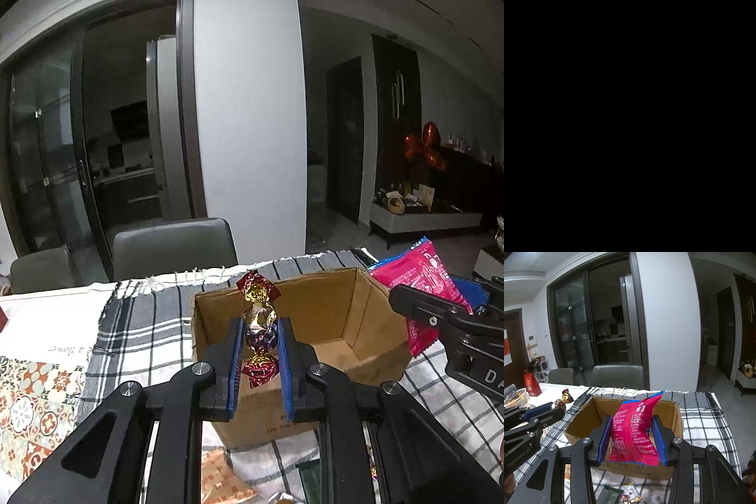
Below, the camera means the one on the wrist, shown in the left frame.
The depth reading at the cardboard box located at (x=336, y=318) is thirty-five centimetres.
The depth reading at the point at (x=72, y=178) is one hundred seventeen centimetres.
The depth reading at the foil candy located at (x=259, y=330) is eleven centimetres.
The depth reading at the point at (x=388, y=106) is one hundred eighty centimetres.
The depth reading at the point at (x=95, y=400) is twenty-eight centimetres.
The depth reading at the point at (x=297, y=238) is one hundred fifty-two centimetres.
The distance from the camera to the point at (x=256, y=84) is one hundred five centimetres.
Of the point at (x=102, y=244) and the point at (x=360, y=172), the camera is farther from the point at (x=360, y=172).
